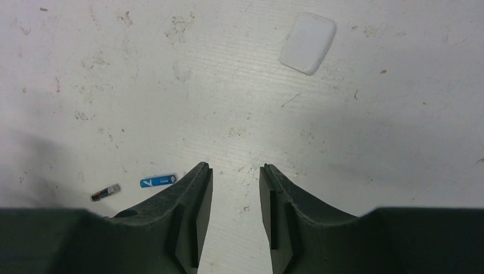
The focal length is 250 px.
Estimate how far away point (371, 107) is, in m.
0.22
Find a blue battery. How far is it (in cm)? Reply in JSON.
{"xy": [150, 182], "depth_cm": 28.2}
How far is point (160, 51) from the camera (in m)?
0.27
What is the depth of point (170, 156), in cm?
28.1
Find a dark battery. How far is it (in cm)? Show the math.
Pixel: (113, 189)
Opposite edges: (91, 198), (120, 186)
Apparent size = sqrt((120 - 91)^2 + (198 - 186)^2) = 31 px
True size ≈ 4.0 cm
Depth = focal length * true size / apparent size = 250 * 4.0 / 31 = 32.3 cm
